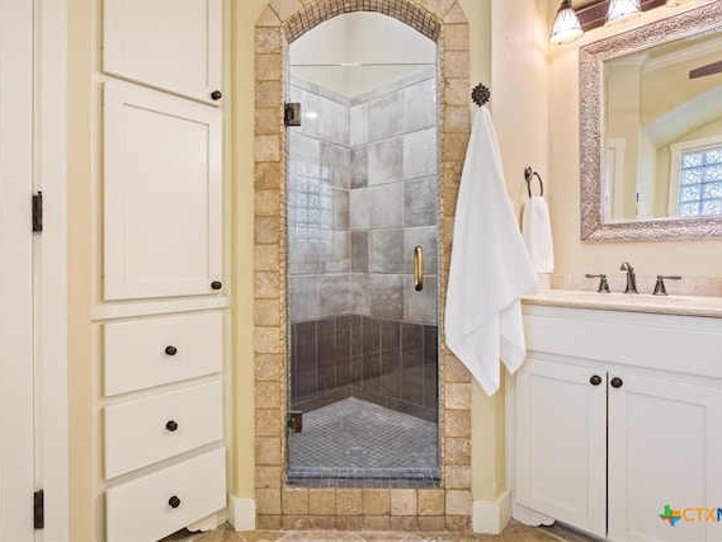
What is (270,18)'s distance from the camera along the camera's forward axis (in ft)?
5.21

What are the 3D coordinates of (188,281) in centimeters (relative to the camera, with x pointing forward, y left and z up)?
(149, 64, -4)

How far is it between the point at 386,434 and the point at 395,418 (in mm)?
184

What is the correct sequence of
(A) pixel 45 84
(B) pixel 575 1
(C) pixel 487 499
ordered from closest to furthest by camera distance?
(A) pixel 45 84 < (C) pixel 487 499 < (B) pixel 575 1

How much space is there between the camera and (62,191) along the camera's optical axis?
1207 millimetres

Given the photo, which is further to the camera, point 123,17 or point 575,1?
point 575,1

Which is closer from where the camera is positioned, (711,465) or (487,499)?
(711,465)

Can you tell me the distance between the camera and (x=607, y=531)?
1.43 meters

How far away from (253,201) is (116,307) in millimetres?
616

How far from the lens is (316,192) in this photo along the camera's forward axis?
253 centimetres

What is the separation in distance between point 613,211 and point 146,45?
80.7 inches

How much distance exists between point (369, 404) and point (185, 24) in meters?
2.08

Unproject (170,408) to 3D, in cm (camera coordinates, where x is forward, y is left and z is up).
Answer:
(146, 69, -50)

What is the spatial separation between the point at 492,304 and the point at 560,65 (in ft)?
4.53

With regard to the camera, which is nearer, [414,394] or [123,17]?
[123,17]

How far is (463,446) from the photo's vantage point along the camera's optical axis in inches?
62.5

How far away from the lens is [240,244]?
5.29 ft

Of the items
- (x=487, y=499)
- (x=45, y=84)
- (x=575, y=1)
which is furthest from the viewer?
(x=575, y=1)

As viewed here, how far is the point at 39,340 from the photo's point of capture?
117cm

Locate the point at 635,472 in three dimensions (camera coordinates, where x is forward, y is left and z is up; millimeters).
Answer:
(1367, -930, -685)

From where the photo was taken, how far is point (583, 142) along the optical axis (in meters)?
1.95

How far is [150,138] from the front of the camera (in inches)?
54.8

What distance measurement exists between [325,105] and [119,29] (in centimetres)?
126
